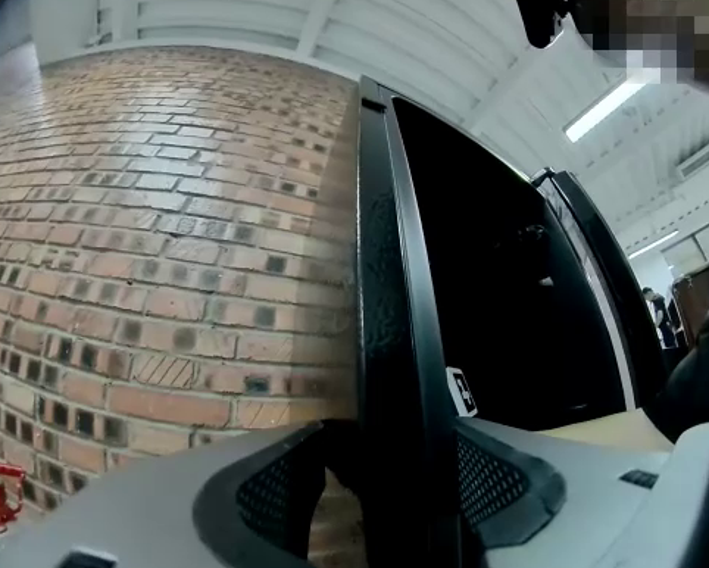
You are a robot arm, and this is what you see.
Seen from the camera, point (x=419, y=396) lies at a depth of 7.7 cm.
The camera depth at point (x=561, y=249) is 26.2 cm.
From the lens, point (x=228, y=240) is about 45.2 cm away.
Relative to the camera, point (x=555, y=200) sits at a depth of 28.6 cm.
The real-world distance between point (x=555, y=200) and point (x=191, y=287) is approximately 67.8 cm.
A string stretched from point (x=225, y=258) to point (x=228, y=240) would measure 4.4 cm.
From the viewpoint of this photo, point (x=191, y=287) is 38.6 cm away.
Seen from the camera, point (x=362, y=312) lies at a depth of 9.0 cm.
